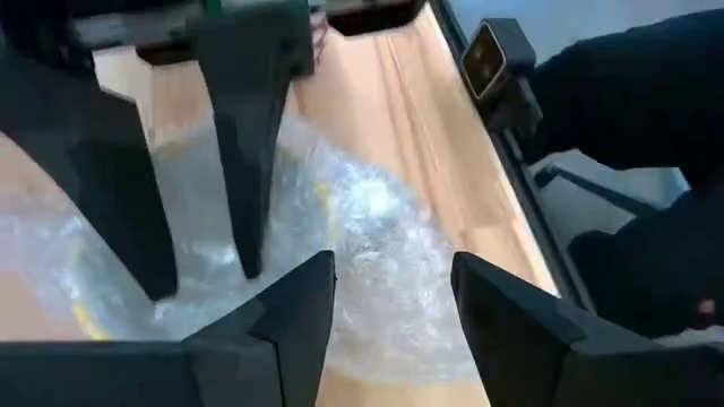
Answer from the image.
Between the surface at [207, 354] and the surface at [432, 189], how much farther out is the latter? Approximately 9.4 inches.
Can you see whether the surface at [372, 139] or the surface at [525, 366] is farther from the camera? Probably the surface at [372, 139].
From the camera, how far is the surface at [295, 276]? It's about 3.4 inches away.
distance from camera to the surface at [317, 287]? It's about 3.2 inches away.
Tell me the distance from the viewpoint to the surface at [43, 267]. Around 8.6 inches.
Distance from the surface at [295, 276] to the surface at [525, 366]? They're about 2.0 inches apart.
